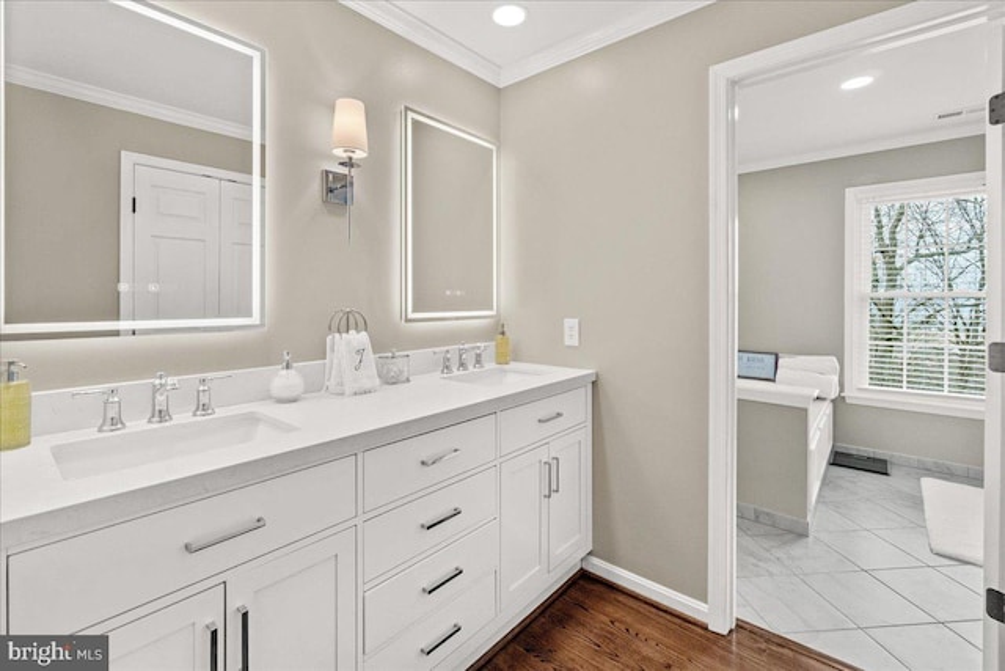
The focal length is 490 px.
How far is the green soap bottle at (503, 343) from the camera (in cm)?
246.3
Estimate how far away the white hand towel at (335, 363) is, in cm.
177.2
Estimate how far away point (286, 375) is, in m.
1.616
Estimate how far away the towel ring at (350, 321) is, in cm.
191.9
